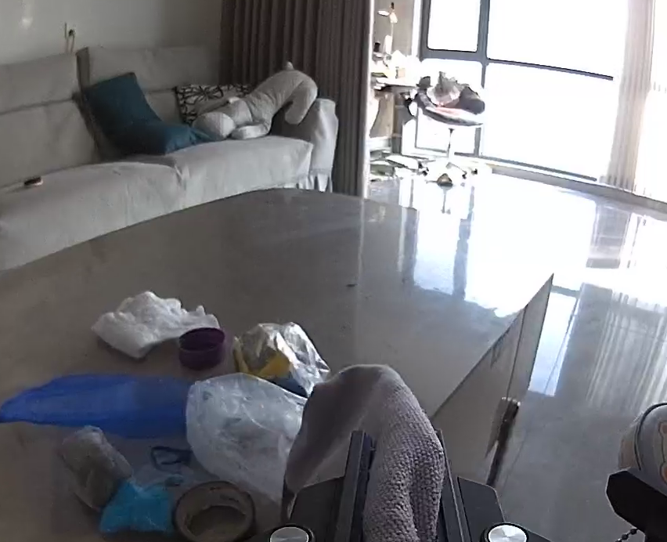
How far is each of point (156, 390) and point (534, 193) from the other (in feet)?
11.186

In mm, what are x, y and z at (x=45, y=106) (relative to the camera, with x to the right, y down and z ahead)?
(-1195, -706, 1652)

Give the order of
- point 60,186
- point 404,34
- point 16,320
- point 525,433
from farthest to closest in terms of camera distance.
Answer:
point 404,34, point 60,186, point 525,433, point 16,320

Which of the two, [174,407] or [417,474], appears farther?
[174,407]

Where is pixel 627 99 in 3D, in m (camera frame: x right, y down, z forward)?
(2.149, -1.376, 3.003)

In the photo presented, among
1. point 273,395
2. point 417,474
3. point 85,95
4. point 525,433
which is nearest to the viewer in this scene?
point 417,474

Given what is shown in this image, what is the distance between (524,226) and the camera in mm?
2384

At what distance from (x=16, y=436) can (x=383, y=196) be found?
276.6 centimetres

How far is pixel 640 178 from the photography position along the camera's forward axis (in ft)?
10.370

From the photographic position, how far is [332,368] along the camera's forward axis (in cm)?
40.6

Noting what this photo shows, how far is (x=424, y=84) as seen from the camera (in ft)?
11.232

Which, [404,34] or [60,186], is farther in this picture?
[404,34]

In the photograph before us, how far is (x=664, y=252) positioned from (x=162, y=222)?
2.457m

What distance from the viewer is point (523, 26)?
11.123ft

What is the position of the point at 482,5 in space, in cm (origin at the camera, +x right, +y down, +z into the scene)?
(116.7, -229.0, 350.7)

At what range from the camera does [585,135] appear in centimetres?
340.9

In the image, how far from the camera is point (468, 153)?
13.099 ft

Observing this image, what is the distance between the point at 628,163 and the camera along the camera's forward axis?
3183mm

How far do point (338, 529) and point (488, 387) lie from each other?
0.448 meters

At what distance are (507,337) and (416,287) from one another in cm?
12.5

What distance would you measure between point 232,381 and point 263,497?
0.075m

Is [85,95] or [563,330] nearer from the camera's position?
[563,330]

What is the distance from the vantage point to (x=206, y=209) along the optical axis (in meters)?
0.919
